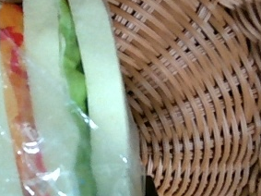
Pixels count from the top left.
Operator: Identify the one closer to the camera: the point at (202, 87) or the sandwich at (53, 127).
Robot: sandwich at (53, 127)
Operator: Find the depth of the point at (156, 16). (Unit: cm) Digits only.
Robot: 14.7
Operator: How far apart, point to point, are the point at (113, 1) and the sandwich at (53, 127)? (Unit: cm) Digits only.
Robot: 6.2
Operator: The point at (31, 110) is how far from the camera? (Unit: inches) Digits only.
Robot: 4.4
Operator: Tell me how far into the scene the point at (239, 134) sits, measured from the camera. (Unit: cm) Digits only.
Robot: 18.0
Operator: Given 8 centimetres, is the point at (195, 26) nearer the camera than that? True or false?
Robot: false
